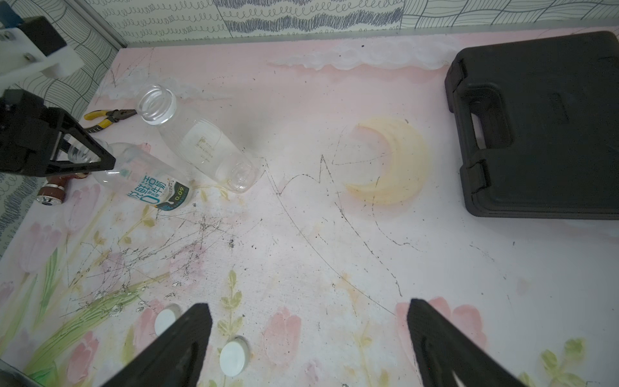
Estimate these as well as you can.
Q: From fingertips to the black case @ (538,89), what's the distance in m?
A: 0.394 m
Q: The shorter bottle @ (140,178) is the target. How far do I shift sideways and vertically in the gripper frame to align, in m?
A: 0.241 m to the left; 0.038 m down
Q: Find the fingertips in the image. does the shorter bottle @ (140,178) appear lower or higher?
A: higher
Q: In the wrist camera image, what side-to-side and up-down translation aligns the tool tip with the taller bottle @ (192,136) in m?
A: 0.140 m to the left; 0.024 m up
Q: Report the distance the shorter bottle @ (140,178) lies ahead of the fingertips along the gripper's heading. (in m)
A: 0.220 m
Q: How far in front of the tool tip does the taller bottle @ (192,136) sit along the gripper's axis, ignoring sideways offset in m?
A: 0.197 m
